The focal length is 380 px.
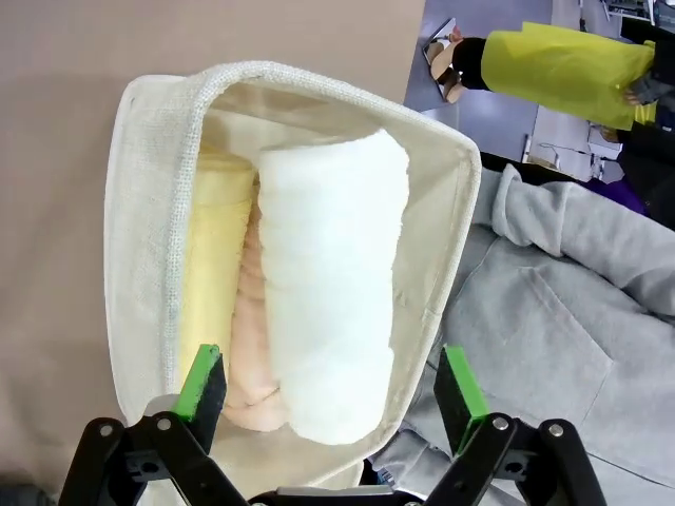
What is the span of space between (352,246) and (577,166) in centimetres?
450.1

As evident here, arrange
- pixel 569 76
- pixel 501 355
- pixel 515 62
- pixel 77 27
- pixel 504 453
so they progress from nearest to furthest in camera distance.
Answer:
pixel 504 453 < pixel 77 27 < pixel 501 355 < pixel 569 76 < pixel 515 62

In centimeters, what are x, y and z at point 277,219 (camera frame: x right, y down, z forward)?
(-3.0, -2.0, 18.8)

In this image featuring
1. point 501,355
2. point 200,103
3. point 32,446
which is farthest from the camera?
point 501,355

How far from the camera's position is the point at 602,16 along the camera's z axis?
2883mm

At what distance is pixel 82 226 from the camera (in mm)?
218

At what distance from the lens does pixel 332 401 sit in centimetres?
22.5

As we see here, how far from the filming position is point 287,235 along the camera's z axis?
0.623ft

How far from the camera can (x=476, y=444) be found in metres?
0.084

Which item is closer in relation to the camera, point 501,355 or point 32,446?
point 32,446

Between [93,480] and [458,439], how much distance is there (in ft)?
0.332

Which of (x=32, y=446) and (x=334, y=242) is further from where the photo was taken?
(x=32, y=446)

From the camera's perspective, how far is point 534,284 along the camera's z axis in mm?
472

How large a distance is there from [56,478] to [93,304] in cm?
19.0

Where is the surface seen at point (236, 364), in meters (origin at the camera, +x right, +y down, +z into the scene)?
(-0.077, 0.079, 0.276)

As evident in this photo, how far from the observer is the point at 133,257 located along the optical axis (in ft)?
0.546

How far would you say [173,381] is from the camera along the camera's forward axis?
152mm

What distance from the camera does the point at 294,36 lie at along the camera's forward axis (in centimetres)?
27.4

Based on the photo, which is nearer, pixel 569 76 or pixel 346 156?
pixel 346 156

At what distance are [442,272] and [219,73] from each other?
229mm

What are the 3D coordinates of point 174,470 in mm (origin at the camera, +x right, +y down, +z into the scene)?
(-38, 48, 73)

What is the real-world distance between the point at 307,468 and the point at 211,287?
175mm

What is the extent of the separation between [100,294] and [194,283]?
0.314 ft
